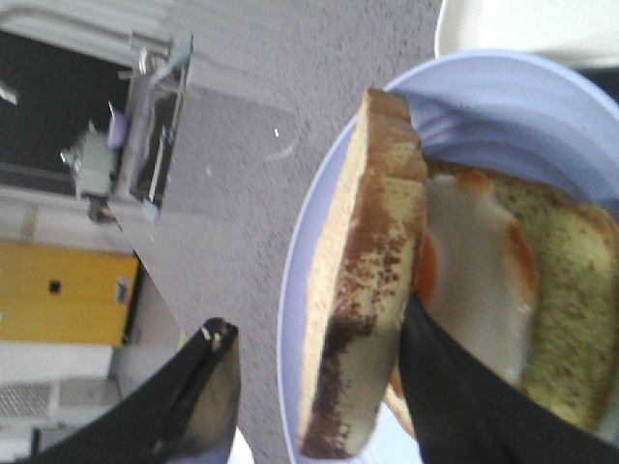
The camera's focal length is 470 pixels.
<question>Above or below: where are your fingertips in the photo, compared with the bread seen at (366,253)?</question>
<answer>below</answer>
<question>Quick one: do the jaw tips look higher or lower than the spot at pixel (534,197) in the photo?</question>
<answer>lower</answer>
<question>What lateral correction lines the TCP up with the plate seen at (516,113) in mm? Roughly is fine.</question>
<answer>80 millimeters to the right</answer>
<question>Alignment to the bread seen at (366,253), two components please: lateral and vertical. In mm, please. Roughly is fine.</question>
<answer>11 millimeters to the right / 24 millimeters up</answer>
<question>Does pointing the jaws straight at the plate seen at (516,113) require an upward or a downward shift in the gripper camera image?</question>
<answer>up</answer>
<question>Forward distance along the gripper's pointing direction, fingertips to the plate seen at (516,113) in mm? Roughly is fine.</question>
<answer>roughly 97 millimeters</answer>
